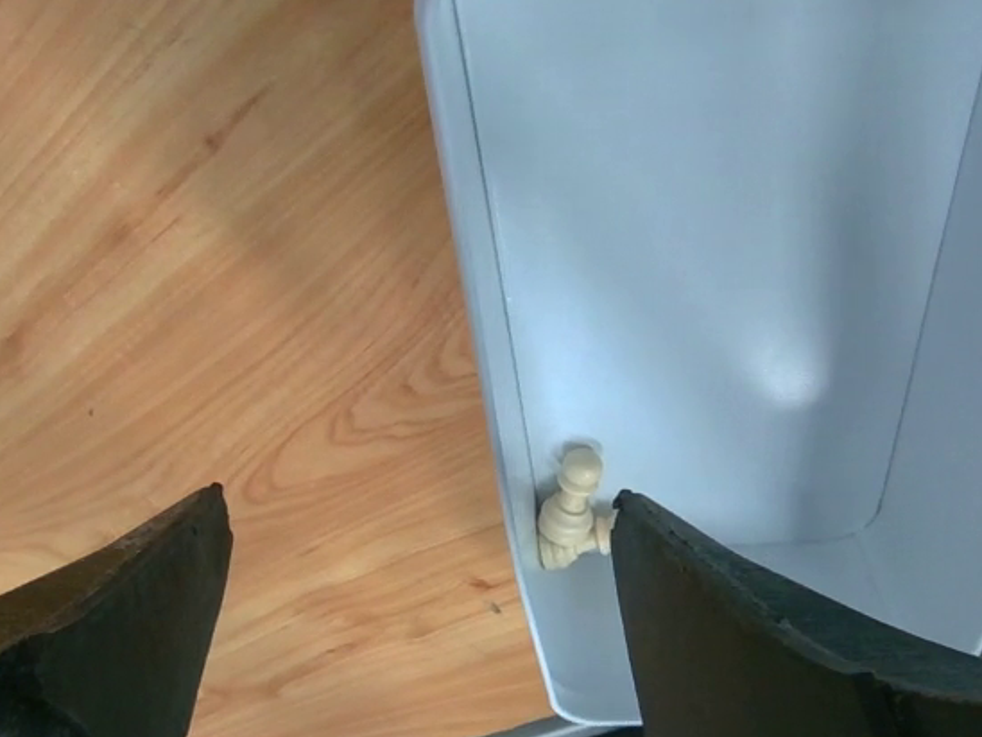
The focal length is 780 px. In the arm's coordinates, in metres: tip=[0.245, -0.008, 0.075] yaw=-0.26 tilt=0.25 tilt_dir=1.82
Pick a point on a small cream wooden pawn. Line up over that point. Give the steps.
Small cream wooden pawn: at (568, 529)
Where the gripper would land: (454, 319)
Offset right in the picture ≈ 0.037 m
Offset up in the picture ≈ -0.060 m
Picture right, in the arm's axes = (cos(yaw), sin(yaw)) = (cos(-0.26), sin(-0.26)) = (0.966, -0.257)
Picture up, in the arm's axes = (-sin(yaw), cos(yaw)) = (0.257, 0.966)
Move = offset right × picture right + offset up × picture up = 0.037 × (0.966, -0.257) + (-0.060) × (0.257, 0.966) = (0.020, -0.067) m
Goal = tip + move = (0.245, -0.008) + (0.020, -0.067) = (0.265, -0.075) m
Length of the move = √(0.020² + (-0.067)²) = 0.070 m
Lined up already (within 0.02 m)? 0.070 ≥ 0.02, so no
